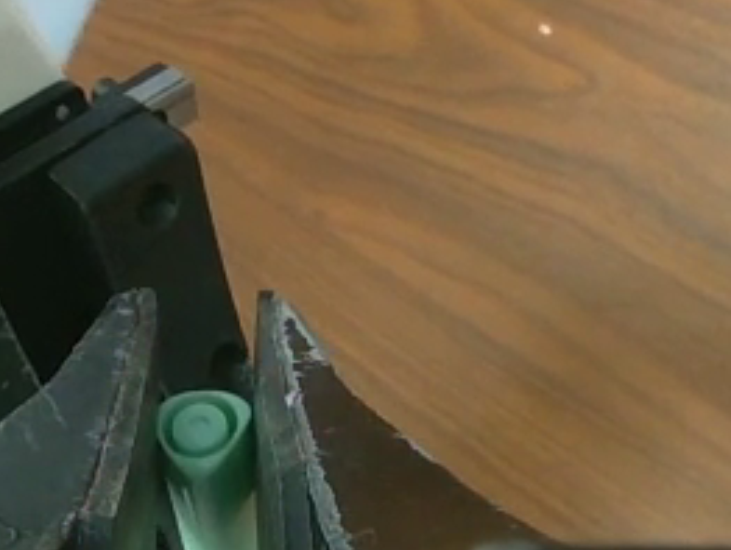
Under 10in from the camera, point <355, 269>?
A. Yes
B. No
B
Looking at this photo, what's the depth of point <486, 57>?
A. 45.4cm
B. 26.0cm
A
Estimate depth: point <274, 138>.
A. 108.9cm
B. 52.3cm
B
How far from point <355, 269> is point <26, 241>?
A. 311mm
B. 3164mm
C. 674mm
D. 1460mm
A
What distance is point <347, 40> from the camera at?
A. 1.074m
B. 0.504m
B
